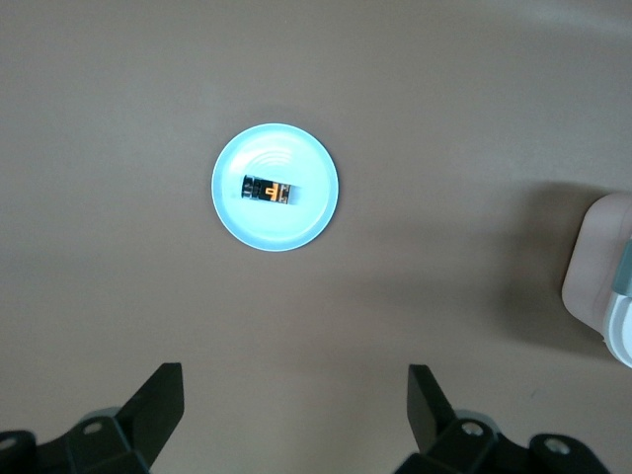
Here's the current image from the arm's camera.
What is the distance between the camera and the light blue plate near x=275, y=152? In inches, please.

22.2

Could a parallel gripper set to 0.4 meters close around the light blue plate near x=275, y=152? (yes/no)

yes

